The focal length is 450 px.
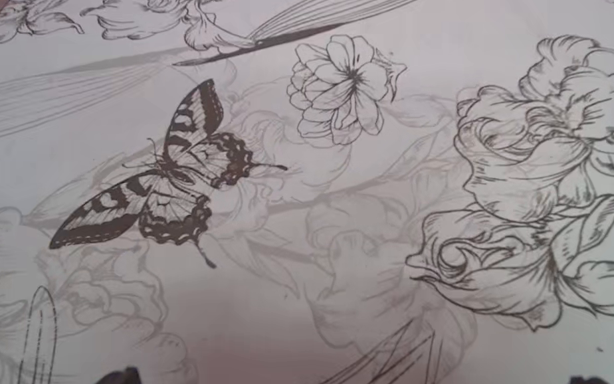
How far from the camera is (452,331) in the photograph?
0.14 m

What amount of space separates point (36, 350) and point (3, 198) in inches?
2.65

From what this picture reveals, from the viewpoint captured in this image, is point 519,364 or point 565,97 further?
point 565,97

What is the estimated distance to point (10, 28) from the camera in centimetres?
25.6

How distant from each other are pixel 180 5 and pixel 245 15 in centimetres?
3.9

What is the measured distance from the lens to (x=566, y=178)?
0.16 meters

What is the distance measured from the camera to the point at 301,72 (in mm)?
212

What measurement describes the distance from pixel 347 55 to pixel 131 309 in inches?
5.38

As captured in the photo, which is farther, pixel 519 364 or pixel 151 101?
pixel 151 101

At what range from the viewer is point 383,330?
0.489 feet

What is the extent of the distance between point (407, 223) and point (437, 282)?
0.076 feet

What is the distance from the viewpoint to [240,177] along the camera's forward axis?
0.19 m

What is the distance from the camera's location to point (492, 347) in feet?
0.46

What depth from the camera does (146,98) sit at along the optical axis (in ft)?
0.71

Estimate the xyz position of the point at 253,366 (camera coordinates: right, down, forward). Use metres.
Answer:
(-0.016, 0.051, 0.151)

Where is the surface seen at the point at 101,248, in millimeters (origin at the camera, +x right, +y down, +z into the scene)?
(-76, 19, 181)

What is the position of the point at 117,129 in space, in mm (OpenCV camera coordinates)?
(-83, -27, 210)

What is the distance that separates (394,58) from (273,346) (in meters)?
0.13

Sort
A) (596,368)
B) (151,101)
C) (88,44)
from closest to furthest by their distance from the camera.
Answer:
(596,368) → (151,101) → (88,44)

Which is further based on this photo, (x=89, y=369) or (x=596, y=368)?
(x=89, y=369)

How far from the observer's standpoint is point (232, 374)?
15.1 centimetres

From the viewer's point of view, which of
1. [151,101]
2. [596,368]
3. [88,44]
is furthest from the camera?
[88,44]

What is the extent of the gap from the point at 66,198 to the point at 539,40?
0.22m
